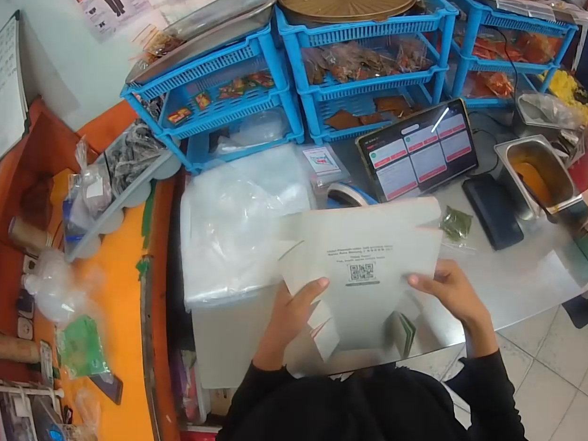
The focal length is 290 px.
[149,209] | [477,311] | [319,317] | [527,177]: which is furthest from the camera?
[149,209]

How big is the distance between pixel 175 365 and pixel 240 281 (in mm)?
669

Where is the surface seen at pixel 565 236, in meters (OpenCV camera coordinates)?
(0.580, 0.022, 0.423)

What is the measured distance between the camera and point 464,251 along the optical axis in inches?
19.45

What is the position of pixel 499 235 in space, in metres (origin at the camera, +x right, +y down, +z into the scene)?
(0.407, 0.024, 0.474)

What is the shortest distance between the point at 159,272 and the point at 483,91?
97.2 centimetres

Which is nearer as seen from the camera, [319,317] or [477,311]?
[477,311]

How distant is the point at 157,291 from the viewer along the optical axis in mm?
676

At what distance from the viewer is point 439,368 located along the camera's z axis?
3.465 ft

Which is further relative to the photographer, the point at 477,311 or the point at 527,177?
the point at 527,177

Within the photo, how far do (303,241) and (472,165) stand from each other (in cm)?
46.4

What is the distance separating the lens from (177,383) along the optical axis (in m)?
0.900

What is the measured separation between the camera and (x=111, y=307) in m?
0.627

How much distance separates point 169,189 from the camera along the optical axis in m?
0.808

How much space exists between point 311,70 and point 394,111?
9.59 inches

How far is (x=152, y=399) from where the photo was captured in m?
0.526

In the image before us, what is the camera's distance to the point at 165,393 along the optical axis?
576 mm

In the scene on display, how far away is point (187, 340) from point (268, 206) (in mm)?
747

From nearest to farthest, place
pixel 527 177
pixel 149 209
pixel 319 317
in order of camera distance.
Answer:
pixel 319 317, pixel 527 177, pixel 149 209

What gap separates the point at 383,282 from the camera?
334mm

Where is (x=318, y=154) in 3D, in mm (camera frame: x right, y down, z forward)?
(51, -145, 625)

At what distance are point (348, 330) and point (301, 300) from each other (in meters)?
0.170
